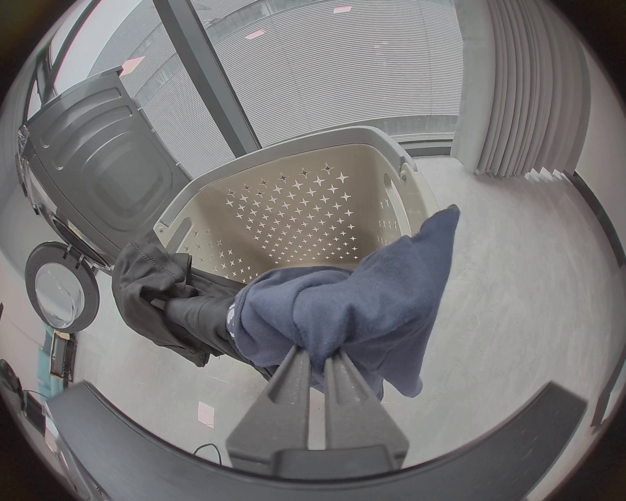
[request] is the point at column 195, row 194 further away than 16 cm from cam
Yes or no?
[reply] yes
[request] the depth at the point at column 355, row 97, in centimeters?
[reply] 59.4 cm
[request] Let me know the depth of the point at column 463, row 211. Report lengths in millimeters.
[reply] 468 mm
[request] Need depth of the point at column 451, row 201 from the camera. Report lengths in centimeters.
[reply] 50.7 cm
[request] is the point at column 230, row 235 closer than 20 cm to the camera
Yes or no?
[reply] no
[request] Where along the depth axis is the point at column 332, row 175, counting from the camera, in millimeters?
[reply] 267 mm
